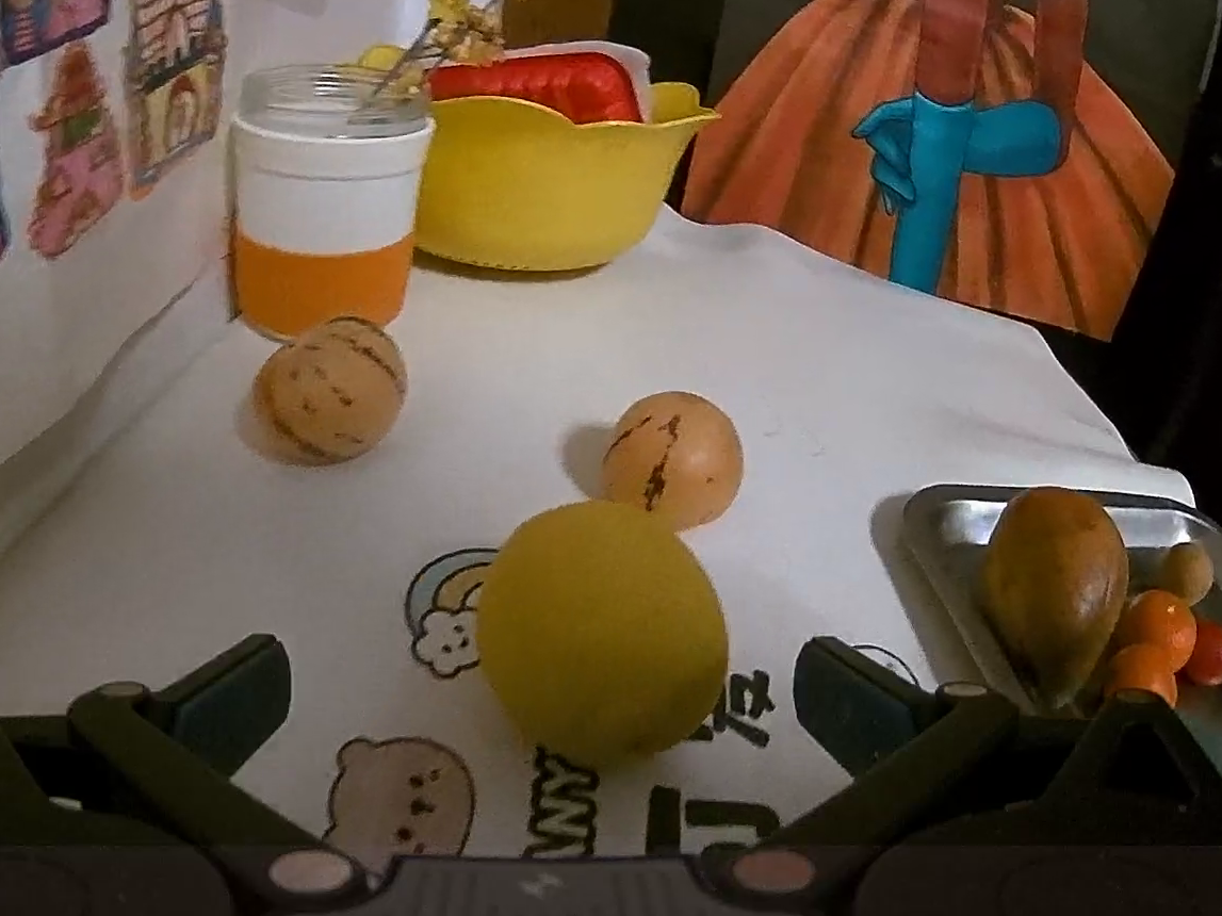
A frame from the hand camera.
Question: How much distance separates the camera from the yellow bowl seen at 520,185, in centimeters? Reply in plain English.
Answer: Looking through the camera, the yellow bowl seen at 520,185 is about 35.4 centimeters away.

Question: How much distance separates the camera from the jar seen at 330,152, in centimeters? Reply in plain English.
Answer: Looking through the camera, the jar seen at 330,152 is about 27.4 centimeters away.

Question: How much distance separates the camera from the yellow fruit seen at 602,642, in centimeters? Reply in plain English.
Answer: Looking through the camera, the yellow fruit seen at 602,642 is about 15.5 centimeters away.

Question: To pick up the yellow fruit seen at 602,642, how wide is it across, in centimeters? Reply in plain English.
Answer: The breadth of the yellow fruit seen at 602,642 is about 5.2 centimeters.

